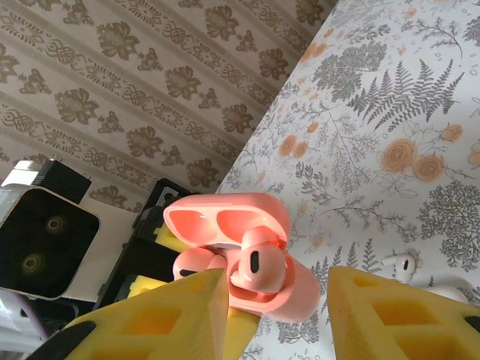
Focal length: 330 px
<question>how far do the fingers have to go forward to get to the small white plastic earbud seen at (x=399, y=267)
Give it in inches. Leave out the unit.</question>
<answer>5.5</answer>
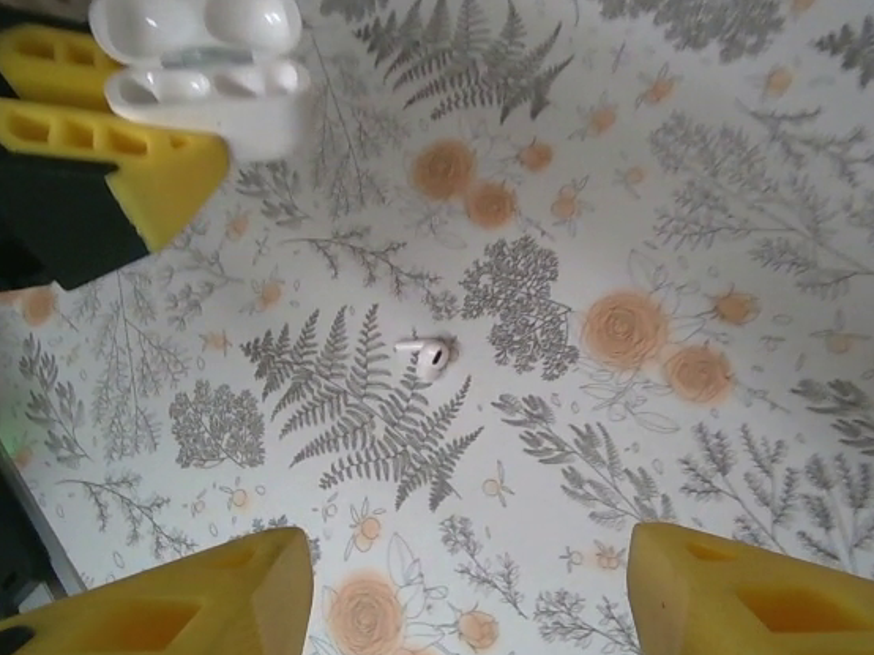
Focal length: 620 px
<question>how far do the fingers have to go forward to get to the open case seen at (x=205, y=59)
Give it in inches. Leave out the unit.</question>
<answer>5.4</answer>
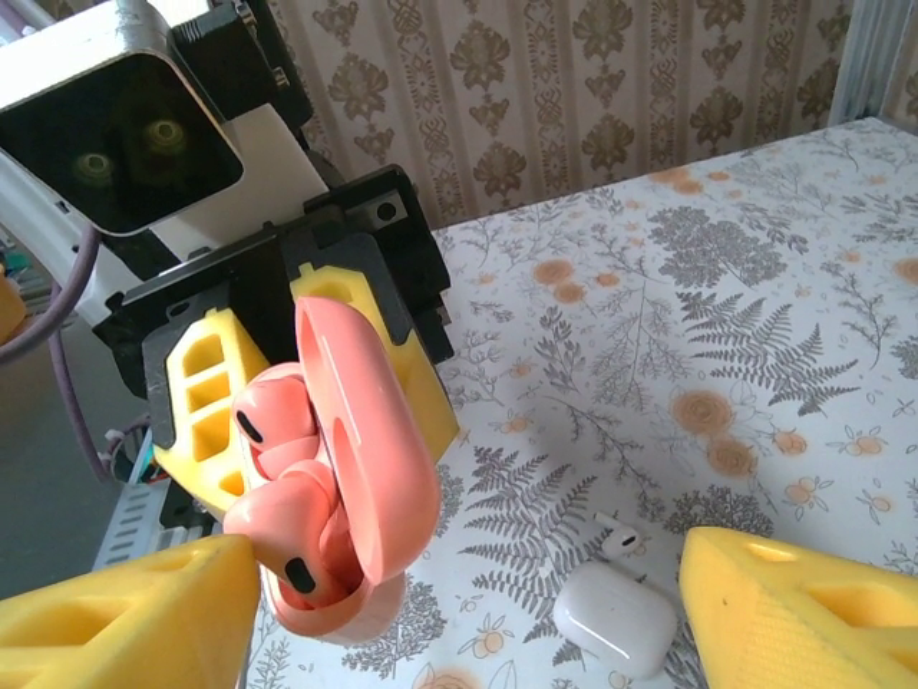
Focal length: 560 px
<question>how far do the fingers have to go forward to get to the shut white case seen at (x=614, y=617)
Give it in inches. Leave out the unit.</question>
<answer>5.1</answer>
